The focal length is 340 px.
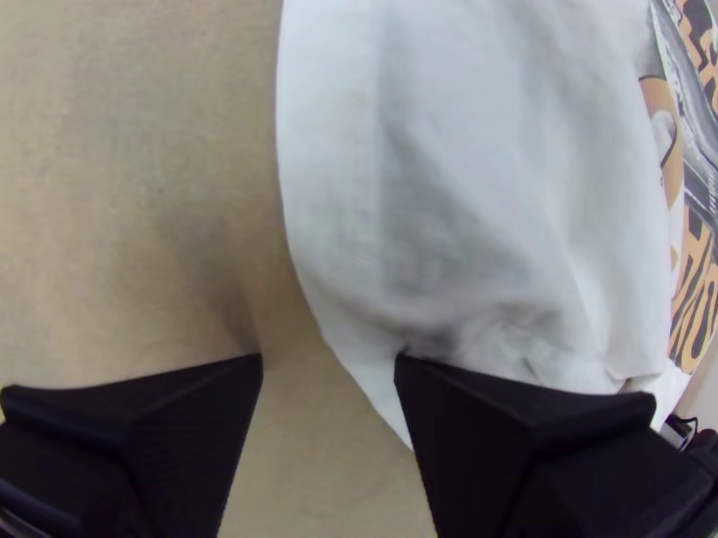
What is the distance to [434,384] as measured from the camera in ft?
0.27

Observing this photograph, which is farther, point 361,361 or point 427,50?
point 361,361

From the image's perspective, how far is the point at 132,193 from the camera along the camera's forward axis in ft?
0.28

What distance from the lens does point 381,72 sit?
92mm

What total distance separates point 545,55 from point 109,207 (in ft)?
0.54

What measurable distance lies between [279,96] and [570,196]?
0.389 ft

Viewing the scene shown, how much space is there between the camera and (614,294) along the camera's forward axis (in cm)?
14.2

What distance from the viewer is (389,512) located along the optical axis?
0.17m

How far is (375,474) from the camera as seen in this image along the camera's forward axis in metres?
0.15

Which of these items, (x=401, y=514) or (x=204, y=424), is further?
(x=401, y=514)

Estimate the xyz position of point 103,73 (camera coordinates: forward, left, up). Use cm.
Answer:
(6.9, 7.4, 6.0)

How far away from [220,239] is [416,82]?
3.06 inches

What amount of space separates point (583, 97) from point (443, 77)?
0.07 metres

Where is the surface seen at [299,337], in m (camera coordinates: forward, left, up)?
(0.114, 0.020, -0.023)

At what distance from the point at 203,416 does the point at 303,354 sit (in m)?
0.06

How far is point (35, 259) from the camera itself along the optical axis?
0.08 metres

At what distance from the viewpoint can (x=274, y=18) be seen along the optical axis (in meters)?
0.08

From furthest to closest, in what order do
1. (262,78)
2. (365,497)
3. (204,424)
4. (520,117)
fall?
(365,497)
(520,117)
(262,78)
(204,424)

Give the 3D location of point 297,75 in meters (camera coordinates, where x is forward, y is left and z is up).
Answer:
(0.087, 0.016, 0.056)

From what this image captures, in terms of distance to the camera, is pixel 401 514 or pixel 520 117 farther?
pixel 401 514

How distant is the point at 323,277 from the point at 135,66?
0.296ft

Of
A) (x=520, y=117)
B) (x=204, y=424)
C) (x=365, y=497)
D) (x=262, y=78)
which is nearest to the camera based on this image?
(x=204, y=424)

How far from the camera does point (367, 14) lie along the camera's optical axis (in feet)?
0.28
